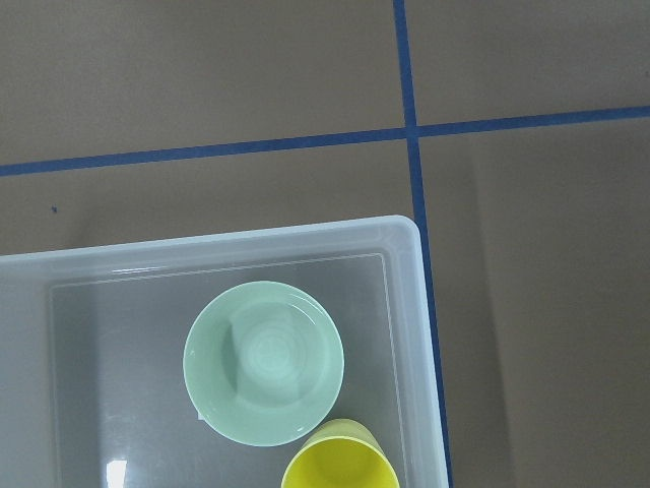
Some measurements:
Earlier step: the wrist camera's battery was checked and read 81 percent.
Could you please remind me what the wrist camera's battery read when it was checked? 81 percent
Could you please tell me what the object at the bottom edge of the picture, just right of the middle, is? It is a yellow cup, partly cut off by the bottom edge.
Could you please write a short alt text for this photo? A pale green bowl and a yellow cup sit in a whitish plastic bin on a tiled surface.
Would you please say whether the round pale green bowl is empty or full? It is empty.
camera to the pale mint-green bowl at (262, 362) distance pls Maybe 38.6cm.
Is the surface at (323, 265) less than 55cm away from where the picture was taken? yep
